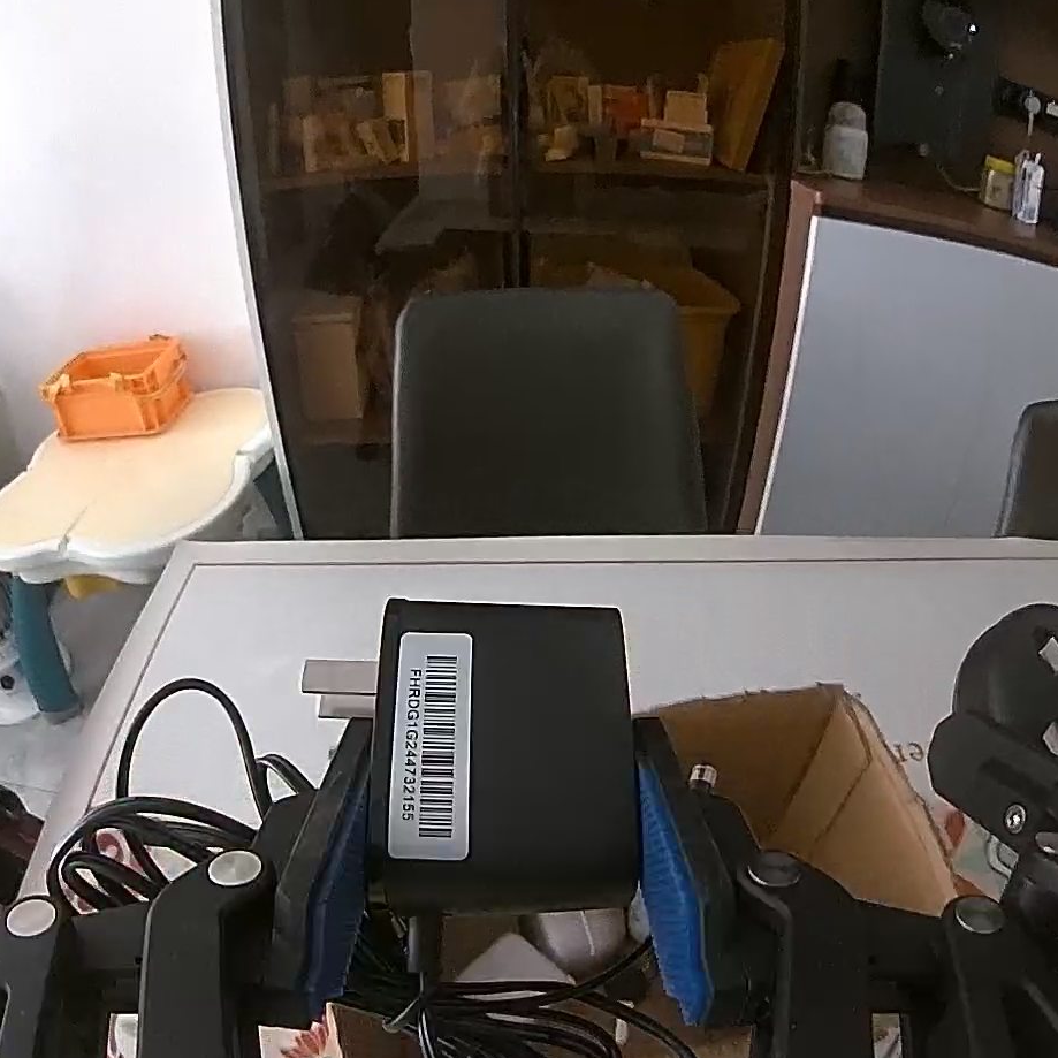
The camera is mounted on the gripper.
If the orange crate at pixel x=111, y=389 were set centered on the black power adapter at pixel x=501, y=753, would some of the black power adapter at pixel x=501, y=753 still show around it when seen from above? No.
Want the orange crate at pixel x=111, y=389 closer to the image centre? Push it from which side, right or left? Left.
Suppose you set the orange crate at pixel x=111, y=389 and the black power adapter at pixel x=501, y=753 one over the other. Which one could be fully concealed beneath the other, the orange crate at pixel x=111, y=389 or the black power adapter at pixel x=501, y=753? The black power adapter.
